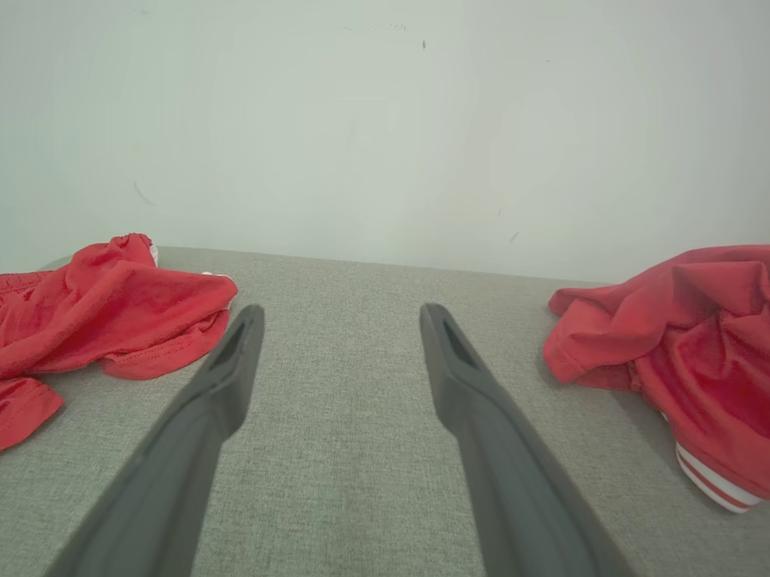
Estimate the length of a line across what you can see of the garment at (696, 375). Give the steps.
Actual size ≈ 14.5 cm
Edge pixels: (696, 250), (696, 485)
Size in pixels = 485 − 250 = 235 px
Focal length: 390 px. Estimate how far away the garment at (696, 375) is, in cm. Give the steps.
Depth = focal length × actual size / size in pixels = 390 × 14.5 / 235 = 24.1 cm
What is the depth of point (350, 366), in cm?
28.4
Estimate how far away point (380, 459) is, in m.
0.22
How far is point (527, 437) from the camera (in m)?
0.07
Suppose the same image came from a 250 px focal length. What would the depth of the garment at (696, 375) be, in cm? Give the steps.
Depth = focal length × actual size / size in pixels = 250 × 14.5 / 235 = 15.4 cm
